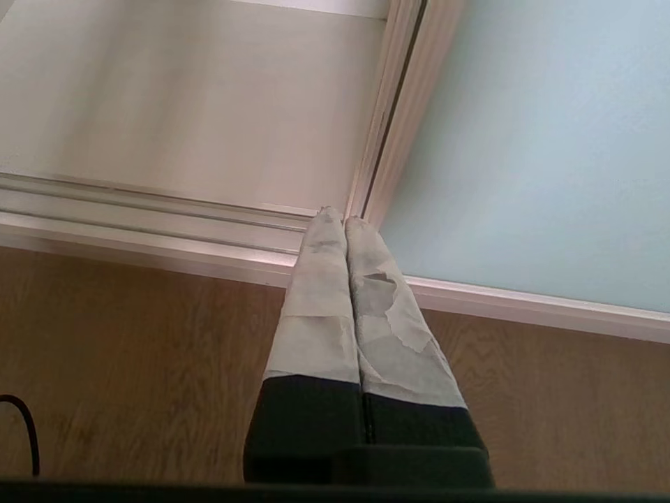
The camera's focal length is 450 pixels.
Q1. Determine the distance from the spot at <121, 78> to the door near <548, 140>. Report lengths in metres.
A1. Close to 0.688 m.

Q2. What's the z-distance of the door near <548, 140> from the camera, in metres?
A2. It's 0.395 m away.

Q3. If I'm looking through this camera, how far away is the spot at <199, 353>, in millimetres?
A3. Roughly 641 mm from the viewpoint.

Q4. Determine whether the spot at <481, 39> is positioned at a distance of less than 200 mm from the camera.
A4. No.

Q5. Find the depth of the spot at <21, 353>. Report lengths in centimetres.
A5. About 60.9 cm.

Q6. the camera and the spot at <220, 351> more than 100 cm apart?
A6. No.

